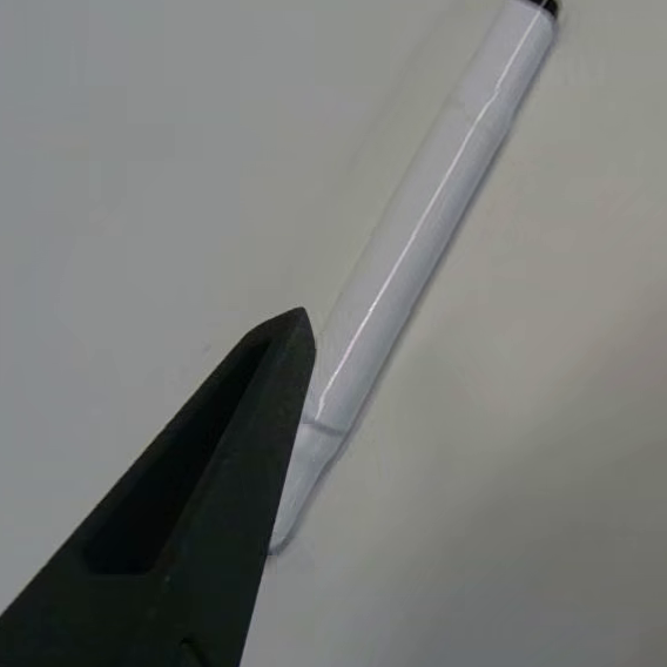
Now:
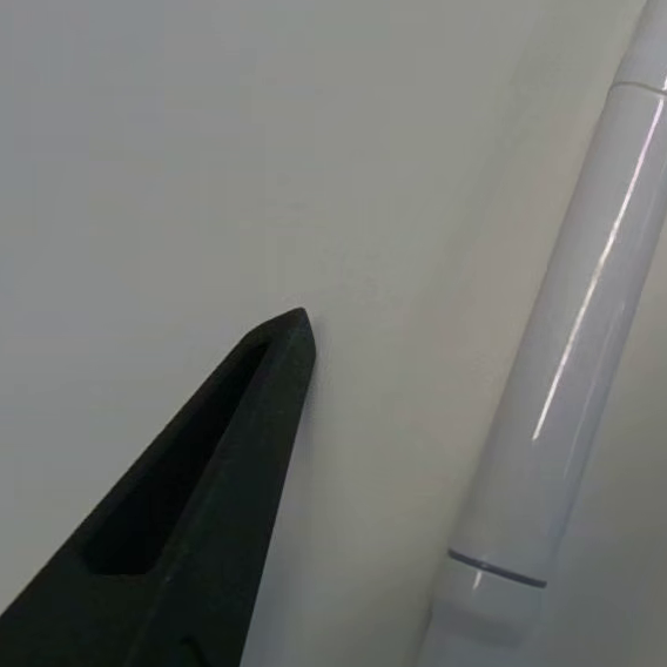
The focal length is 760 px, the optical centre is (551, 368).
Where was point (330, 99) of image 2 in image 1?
[282, 78]
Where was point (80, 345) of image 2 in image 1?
[101, 231]
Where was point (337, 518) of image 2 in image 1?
hidden
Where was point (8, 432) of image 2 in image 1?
[54, 281]
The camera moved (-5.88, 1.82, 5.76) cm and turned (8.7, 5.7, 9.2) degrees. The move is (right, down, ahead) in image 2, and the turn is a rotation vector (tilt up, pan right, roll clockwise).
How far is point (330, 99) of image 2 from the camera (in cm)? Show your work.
Same point in image 1: (282, 78)
Lens distortion: small
With the camera's turn undone = (282, 78) rotated by (-8.7, -5.7, -9.2) degrees = (172, 246)
Parallax in x = 172 - 330 = -158 px
Pixels from centre = 172 - 551 = -379 px
Depth = (focal length · move right - pixels from centre · move ahead) / parallax = (760 · (-5.88) - (-379) · 5.76) / (-158) = (-4468.8 - (-2183.04)) / (-158) = -2285.76 / (-158) = 14.5 cm
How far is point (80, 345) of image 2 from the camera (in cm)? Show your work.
Same point in image 1: (101, 231)
Lens distortion: small
With the camera's turn undone = (101, 231) rotated by (-8.7, -5.7, -9.2) degrees = (-11, 426)
Parallax in x = -11 - 80 = -91 px
Pixels from centre = -11 - 551 = -562 px
Depth = (focal length · move right - pixels from centre · move ahead) / parallax = (760 · (-5.88) - (-562) · 5.76) / (-91) = (-4468.8 - (-3237.12)) / (-91) = -1231.68 / (-91) = 13.5 cm
